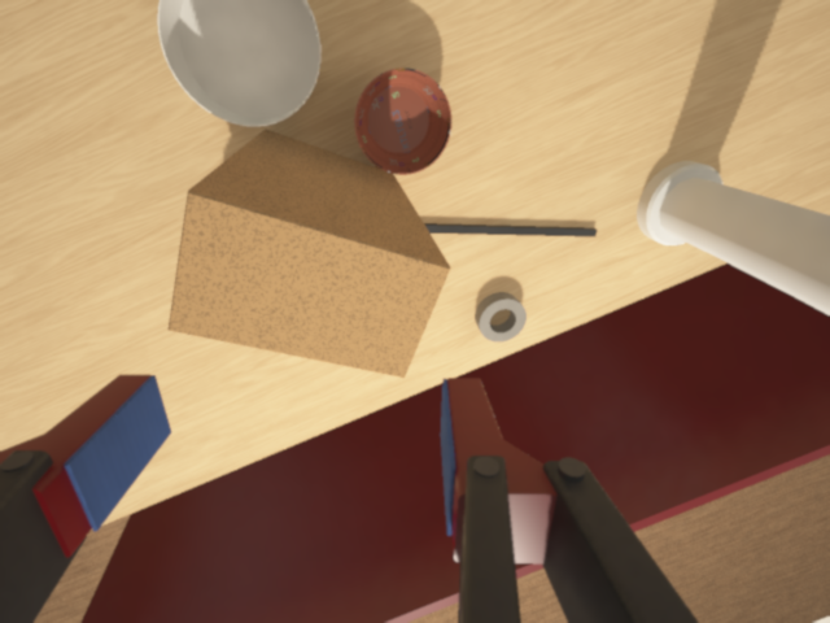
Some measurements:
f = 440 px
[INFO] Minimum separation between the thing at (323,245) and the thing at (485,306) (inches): 5.9
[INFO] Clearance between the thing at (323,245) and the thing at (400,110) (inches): 0.2
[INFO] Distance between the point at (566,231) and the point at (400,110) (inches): 8.6
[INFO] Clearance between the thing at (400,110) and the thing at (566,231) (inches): 2.4
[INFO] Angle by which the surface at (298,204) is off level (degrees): 90
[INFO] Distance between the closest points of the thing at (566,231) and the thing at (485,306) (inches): 2.8
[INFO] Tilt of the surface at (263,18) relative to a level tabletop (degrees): 0
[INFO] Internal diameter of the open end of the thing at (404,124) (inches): 3.2
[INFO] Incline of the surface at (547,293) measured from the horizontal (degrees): 0
